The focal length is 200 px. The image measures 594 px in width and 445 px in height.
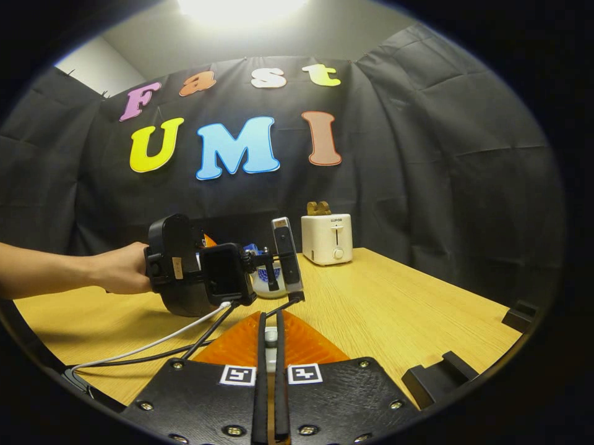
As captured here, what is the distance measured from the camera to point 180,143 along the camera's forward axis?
71.1cm

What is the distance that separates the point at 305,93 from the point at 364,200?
679 millimetres

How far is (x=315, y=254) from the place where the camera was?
0.583m

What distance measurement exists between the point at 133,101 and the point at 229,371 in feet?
4.722

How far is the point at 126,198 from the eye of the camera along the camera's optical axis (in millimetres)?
653

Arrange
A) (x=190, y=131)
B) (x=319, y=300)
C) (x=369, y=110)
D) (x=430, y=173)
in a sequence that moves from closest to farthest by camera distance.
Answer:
1. (x=319, y=300)
2. (x=430, y=173)
3. (x=190, y=131)
4. (x=369, y=110)

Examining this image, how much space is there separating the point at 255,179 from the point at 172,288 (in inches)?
25.94

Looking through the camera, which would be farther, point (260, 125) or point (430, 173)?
point (260, 125)

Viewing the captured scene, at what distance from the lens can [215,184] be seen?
2.419 ft

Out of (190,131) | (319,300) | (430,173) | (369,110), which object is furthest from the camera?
(369,110)

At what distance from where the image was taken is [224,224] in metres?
0.757

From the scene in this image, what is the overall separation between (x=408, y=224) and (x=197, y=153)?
0.941 meters

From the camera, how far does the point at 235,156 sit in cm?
74.8

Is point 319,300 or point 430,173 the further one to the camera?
point 430,173

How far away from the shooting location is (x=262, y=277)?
360mm

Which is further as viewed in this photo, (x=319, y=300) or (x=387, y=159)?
(x=387, y=159)

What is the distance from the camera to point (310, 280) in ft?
1.487

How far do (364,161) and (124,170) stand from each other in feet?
3.702

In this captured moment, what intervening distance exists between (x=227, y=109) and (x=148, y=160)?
46.3cm

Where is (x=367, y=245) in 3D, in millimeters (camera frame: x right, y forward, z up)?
(309, 823, -112)

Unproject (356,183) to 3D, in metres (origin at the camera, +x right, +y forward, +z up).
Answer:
(0.267, 0.833, 0.195)

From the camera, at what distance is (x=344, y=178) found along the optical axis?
0.828m

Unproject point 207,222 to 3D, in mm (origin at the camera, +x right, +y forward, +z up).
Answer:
(-361, 745, 3)
